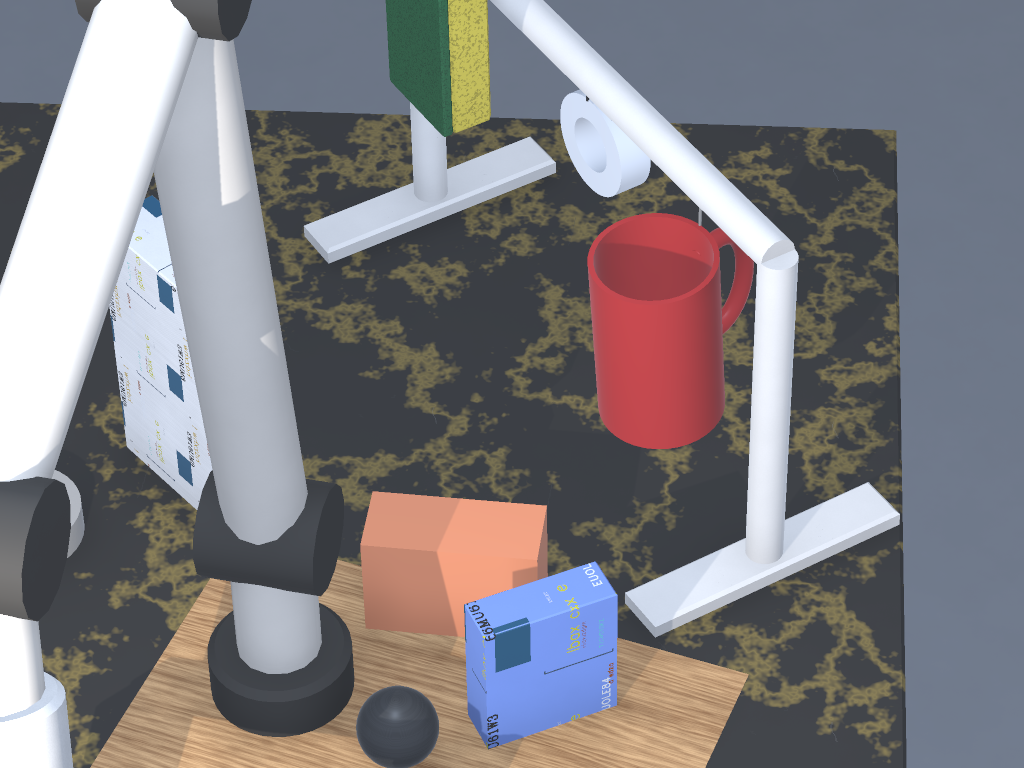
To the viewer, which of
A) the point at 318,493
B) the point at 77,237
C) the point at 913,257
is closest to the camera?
the point at 77,237

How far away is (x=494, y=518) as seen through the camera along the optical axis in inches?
73.63

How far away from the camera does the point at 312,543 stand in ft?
5.762

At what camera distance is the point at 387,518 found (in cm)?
187.1

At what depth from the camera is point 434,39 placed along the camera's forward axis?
78.02 inches

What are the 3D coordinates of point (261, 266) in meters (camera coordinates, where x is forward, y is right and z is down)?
(1.613, -0.114, -0.054)

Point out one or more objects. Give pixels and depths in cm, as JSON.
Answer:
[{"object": "box", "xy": [541, 654], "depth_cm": 180.4}, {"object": "ball", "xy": [397, 727], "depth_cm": 179.9}]

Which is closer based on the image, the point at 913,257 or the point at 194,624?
the point at 194,624

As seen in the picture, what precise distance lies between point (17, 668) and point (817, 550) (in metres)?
0.617

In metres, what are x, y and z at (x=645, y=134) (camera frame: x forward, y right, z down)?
(1.842, 0.069, -0.130)

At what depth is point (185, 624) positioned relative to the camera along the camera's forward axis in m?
1.905

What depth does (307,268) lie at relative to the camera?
2.118 metres

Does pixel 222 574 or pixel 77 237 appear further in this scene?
pixel 222 574

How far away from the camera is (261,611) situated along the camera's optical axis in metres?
1.799

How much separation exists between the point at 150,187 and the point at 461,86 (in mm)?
263

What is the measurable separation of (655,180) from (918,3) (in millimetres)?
1626

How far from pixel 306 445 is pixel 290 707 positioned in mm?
224

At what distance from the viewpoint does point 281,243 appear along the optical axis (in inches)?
84.07
